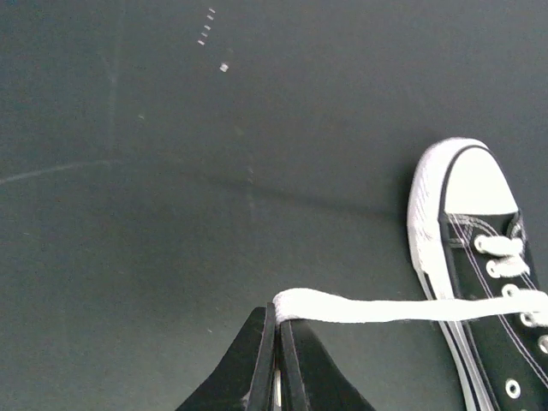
Q: Which has more distance from the camera: pixel x=457, y=336 or pixel x=325, y=397?
A: pixel x=457, y=336
Q: Find the distance between pixel x=198, y=234 and the camera.
A: about 7.0 in
Q: Please give distance of pixel x=210, y=13 from pixel x=198, y=234.
A: about 5.7 in
Q: Now determine: pixel x=210, y=13 or pixel x=107, y=235, which is farther from the camera?
A: pixel x=210, y=13
Q: Distance of pixel x=522, y=128 from the lens?
A: about 12.2 in
Q: What depth does the camera see pixel x=340, y=157 at?
A: about 8.8 in
Q: Find the distance between pixel x=107, y=235 and pixel x=340, y=157.
A: about 5.8 in
Q: How far is pixel x=325, y=397 located from pixel x=457, y=336?
A: about 7.5 in
